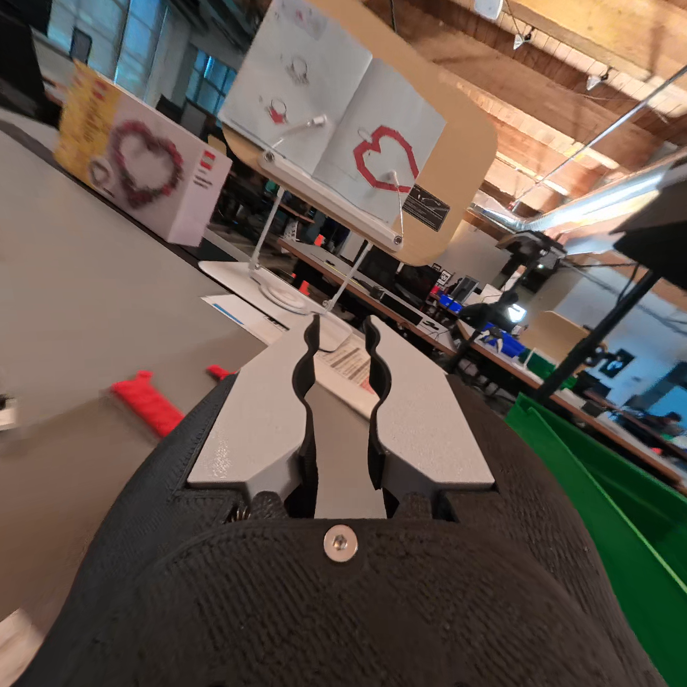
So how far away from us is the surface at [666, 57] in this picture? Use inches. around 87in
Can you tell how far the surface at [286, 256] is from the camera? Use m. around 4.49m
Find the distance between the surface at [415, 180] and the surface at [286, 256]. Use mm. around 4359mm
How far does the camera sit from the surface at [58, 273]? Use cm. around 24cm
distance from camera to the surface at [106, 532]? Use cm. around 6cm
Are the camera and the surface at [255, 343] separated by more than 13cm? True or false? true
